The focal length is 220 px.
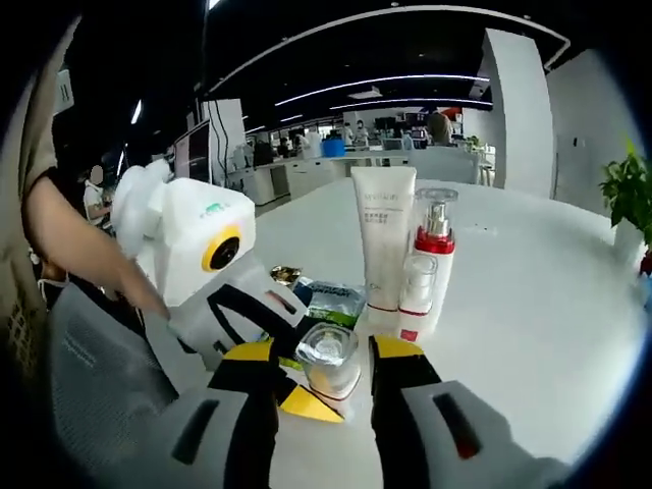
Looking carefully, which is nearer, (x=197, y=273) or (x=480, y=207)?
(x=197, y=273)

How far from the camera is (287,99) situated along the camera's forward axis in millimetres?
4331

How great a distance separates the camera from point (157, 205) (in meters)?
0.08

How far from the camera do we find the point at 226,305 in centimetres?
14.2

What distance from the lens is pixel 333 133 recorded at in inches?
191.36

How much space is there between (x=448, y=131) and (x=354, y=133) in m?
2.52

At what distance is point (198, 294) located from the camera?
0.11 metres

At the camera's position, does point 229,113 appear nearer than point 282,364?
No

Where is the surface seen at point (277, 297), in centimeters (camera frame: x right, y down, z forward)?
(-3.5, 4.0, 15.3)

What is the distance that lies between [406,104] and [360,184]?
5900mm

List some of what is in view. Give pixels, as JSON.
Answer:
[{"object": "white table", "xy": [530, 306]}]

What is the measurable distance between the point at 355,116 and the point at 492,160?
136.91 inches

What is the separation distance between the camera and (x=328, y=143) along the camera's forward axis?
2.72 m

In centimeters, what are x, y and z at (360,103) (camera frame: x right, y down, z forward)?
(93.0, -366.7, 469.3)

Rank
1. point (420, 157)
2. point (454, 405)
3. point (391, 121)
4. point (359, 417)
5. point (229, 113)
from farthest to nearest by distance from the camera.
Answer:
1. point (391, 121)
2. point (229, 113)
3. point (420, 157)
4. point (359, 417)
5. point (454, 405)

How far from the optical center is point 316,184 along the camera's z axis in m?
2.83

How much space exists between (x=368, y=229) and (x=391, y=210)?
1.19 inches

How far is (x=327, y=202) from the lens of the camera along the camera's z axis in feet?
2.55
